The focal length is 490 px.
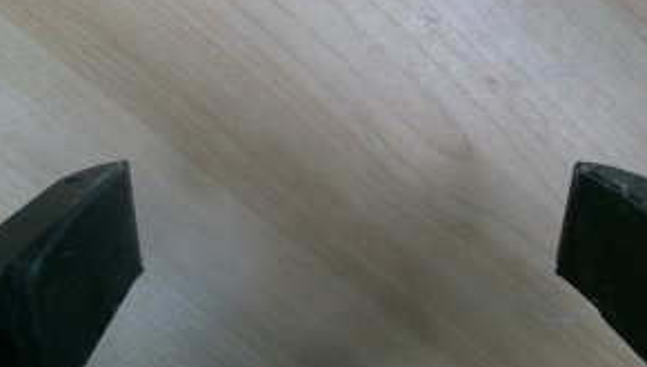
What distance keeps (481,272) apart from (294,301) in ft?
0.159

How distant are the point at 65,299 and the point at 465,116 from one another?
9.3cm

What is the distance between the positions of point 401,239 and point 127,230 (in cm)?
6.6

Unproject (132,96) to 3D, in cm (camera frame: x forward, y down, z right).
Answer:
(11.7, -2.1, -4.6)

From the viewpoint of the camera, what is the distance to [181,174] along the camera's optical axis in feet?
0.394

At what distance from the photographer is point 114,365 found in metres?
0.128

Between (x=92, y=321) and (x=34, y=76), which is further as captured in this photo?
(x=34, y=76)

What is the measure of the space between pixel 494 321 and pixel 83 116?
0.116 m

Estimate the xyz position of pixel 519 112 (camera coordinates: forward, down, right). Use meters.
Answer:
(0.118, -0.018, 0.048)

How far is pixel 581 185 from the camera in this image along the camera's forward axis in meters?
0.085

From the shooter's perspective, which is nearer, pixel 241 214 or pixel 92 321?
pixel 92 321

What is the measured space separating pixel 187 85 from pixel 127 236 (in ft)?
0.142

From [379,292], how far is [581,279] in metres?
0.051

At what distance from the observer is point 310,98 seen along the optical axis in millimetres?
117

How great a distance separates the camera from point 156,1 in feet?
0.370

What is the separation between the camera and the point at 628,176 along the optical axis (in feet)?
0.265

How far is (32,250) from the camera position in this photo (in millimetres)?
61

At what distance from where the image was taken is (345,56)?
115mm

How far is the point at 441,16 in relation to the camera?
114 mm

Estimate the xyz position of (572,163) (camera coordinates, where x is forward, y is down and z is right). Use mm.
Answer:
(121, -5, 62)
